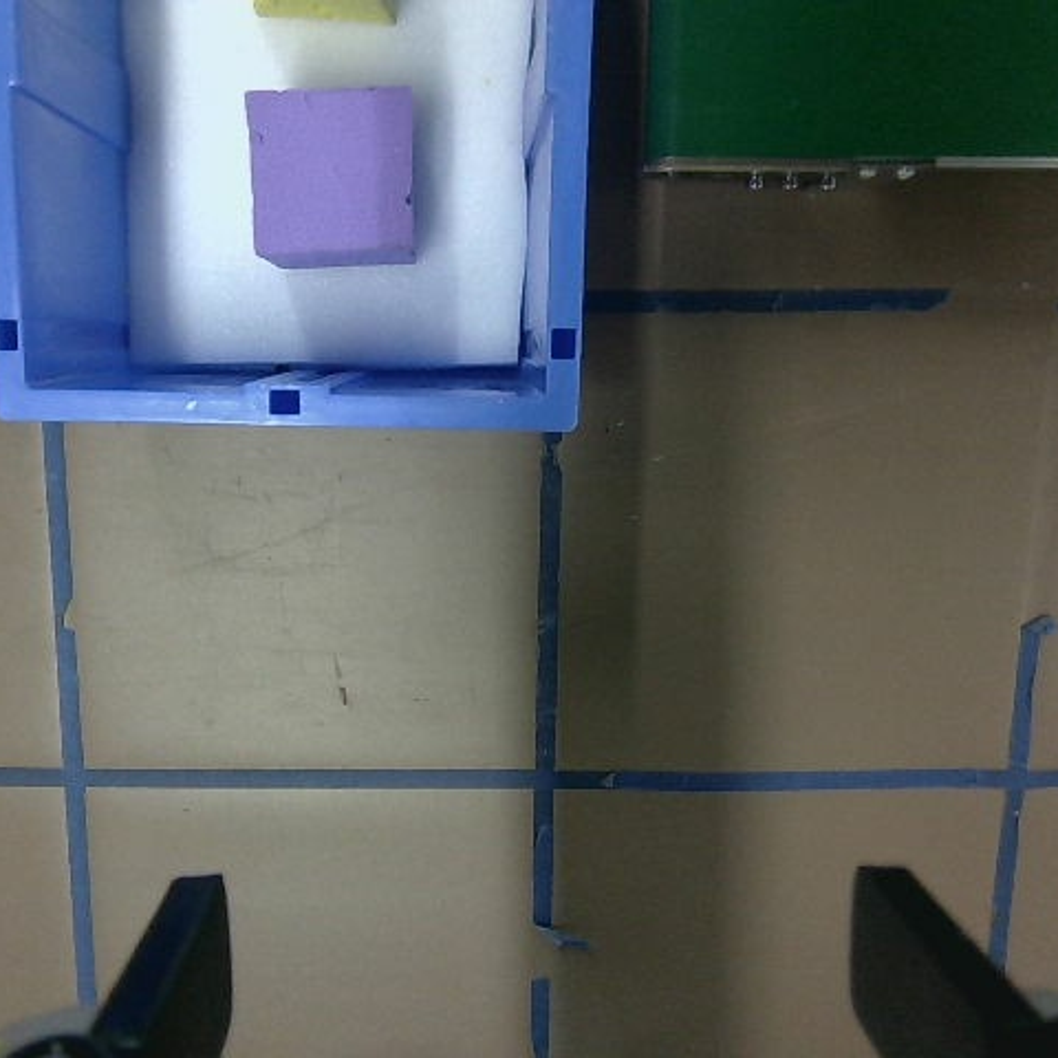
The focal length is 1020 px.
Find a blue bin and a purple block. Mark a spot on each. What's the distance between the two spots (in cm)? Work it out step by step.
Blue bin: at (54, 87), depth ≈ 41.2 cm
Purple block: at (331, 153), depth ≈ 43.6 cm
Offset in the image plane ≈ 11.1 cm
Depth offset = 43.6 − 41.2 = 2.4 cm
Straight-line distance = √(offset in the image plane² + depth offset²) = √(11.1² + 2.4²) = 11.4 cm
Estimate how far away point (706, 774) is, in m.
0.590
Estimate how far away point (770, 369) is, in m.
0.542
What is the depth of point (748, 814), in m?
0.594
